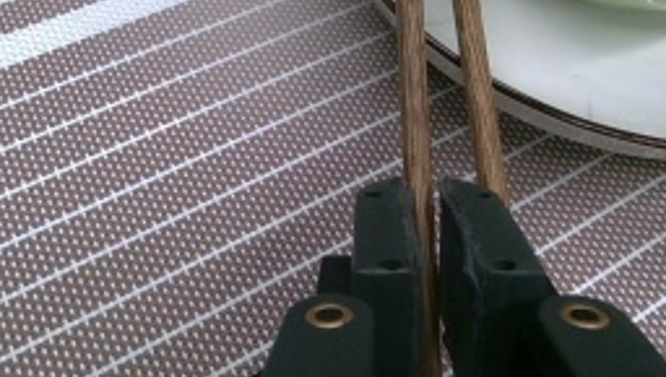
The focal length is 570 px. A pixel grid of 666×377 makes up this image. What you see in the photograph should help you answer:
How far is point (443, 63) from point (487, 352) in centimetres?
6.9

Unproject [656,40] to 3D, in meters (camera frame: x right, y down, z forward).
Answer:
(0.094, -0.043, 0.157)

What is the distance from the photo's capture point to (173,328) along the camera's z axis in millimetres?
128

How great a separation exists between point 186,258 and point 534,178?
90mm

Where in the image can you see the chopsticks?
(407, 40)

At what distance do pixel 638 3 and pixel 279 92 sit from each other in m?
0.10

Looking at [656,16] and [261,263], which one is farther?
[656,16]

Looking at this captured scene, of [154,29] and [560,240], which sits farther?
[154,29]

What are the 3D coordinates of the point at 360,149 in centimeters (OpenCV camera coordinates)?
(0.7, -1.0, 14.8)

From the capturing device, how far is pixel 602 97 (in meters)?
0.15

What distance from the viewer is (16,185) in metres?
0.14

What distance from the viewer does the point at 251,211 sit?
140mm

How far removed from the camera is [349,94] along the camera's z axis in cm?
15.6

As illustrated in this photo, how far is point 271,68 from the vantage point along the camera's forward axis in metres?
0.16

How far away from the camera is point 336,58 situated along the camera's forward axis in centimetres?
16.1

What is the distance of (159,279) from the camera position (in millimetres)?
133

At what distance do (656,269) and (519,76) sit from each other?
6.0 cm
